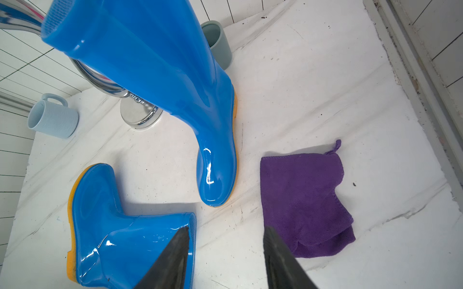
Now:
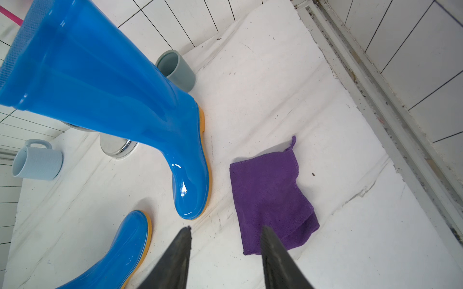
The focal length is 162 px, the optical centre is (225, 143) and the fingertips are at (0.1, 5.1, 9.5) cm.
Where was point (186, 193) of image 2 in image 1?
[213, 179]
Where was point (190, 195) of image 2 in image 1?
[216, 182]
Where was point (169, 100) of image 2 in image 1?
[209, 76]
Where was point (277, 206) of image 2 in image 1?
[312, 211]
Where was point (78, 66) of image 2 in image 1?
[133, 18]
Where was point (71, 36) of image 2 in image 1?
out of view
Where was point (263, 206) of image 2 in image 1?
[297, 209]
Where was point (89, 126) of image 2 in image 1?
[133, 88]
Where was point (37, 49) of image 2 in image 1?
out of view
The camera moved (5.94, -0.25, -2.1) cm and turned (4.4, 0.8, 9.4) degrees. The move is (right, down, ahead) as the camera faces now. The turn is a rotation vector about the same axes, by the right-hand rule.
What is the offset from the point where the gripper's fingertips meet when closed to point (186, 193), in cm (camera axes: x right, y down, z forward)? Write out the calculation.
In image 1: (213, 179)
Lens distortion: small
Without the rotation = (213, 179) rotated by (-4.4, -0.8, -9.4) degrees = (218, 194)
Disparity in x = 218 − 186 = 32 px
Pixels from centre = 218 − 225 = -7 px
Depth = (focal length × move right − pixels from centre × move ahead) ÷ disparity = (162 × 5.94 − (-7) × (-2.1)) ÷ 32 = (962.28 − 14.7) ÷ 32 = 947.58 ÷ 32 = 29.6 cm
Right of the camera ≈ -7.1 cm
Down from the camera ≈ 8.5 cm
From the fingertips = (right, down, depth) − fingertips = (-7.1, 8.5, 29.6) − (0.1, 5.1, 9.5) = (-7.2, 3.4, 20.1) cm
Between the fingers? no
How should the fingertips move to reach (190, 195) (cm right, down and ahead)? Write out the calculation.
In image 1: (216, 182)
Lens distortion: small
Without the rotation = (216, 182) rotated by (-4.4, -0.8, -9.4) degrees = (221, 197)
Disparity in x = 221 − 190 = 31 px
Pixels from centre = 221 − 225 = -4 px
Depth = (focal length × move right − pixels from centre × move ahead) ÷ disparity = (162 × 5.94 − (-4) × (-2.1)) ÷ 31 = (962.28 − 8.4) ÷ 31 = 953.88 ÷ 31 = 30.8 cm
Right of the camera ≈ -6.7 cm
Down from the camera ≈ 9.2 cm
From the fingertips = (right, down, depth) − fingertips = (-6.7, 9.2, 30.8) − (0.1, 5.1, 9.5) = (-6.8, 4.1, 21.3) cm
Between the fingers? no
